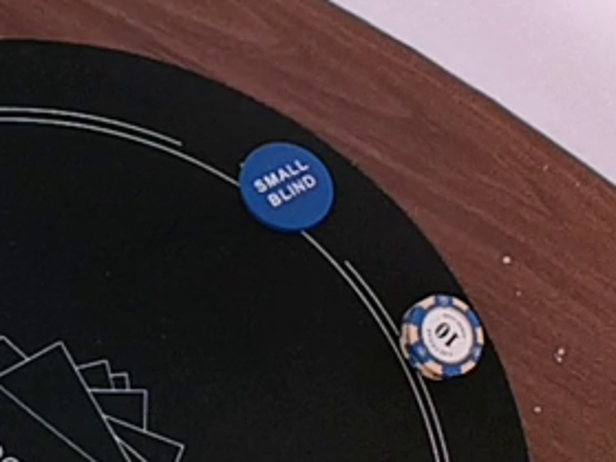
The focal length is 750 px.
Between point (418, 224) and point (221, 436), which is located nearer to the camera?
point (221, 436)

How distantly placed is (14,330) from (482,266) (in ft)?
0.78

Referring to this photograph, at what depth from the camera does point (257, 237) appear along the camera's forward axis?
1.178 ft

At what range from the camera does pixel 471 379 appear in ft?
1.19

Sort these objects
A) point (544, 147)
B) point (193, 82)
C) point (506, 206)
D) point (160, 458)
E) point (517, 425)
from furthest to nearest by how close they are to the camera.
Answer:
point (544, 147) → point (506, 206) → point (193, 82) → point (517, 425) → point (160, 458)

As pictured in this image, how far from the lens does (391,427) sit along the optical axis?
0.34 m

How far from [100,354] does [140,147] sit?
0.11 meters

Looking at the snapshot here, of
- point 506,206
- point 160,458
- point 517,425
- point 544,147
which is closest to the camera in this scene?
point 160,458

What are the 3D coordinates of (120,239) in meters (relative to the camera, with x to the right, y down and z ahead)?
(-0.086, 0.004, 0.337)

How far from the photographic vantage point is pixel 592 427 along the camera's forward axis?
0.37 metres

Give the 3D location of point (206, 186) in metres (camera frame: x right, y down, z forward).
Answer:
(-0.049, -0.022, 0.363)

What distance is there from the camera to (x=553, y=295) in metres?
0.40

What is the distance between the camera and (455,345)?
35.0 centimetres

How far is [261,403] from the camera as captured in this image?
32.4 centimetres

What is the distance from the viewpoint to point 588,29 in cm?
39.8

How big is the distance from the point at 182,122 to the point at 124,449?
0.17 metres

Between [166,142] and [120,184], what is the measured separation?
0.03 metres

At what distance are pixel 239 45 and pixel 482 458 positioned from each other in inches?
10.00

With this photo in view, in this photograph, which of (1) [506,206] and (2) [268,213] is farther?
(1) [506,206]

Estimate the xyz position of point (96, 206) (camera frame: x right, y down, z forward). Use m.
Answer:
(-0.099, -0.011, 0.340)

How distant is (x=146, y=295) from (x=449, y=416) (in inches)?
6.06

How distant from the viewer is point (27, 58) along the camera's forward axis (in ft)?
1.20

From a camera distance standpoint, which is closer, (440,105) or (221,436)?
(221,436)
